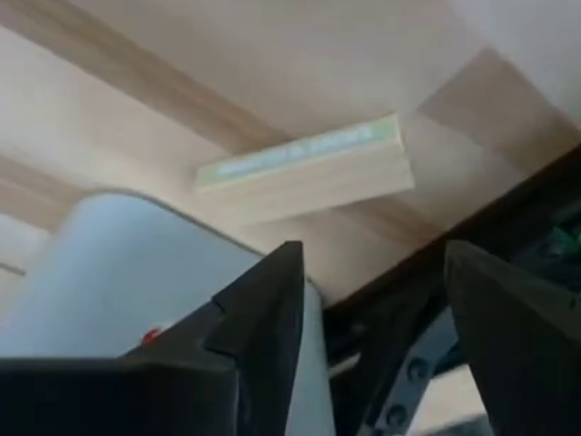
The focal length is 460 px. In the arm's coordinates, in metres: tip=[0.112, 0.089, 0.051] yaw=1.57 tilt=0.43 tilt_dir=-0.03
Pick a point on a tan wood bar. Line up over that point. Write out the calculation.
Tan wood bar: at (308, 171)
Where the gripper would land: (373, 102)
Error right in the picture ~ -0.022 m
Error up in the picture ~ -0.021 m
Picture right, in the arm's axes = (cos(yaw), sin(yaw)) = (cos(1.57), sin(1.57)) = (0.001, 1.000)
Picture up, in the arm's axes = (-sin(yaw), cos(yaw)) = (-1.000, 0.001)
Move = error right * picture right + error up * picture up = -0.022 * (0.001, 1.000) + (-0.021) * (-1.000, 0.001) = (0.021, -0.022) m
New position = tip + move = (0.112, 0.089) + (0.021, -0.022) = (0.133, 0.067) m
Length of the move = sqrt(0.021**2 + (-0.022)**2) = 0.030 m
Lined up to begin with (within 0.02 m)? 0.030 >= 0.02, so no
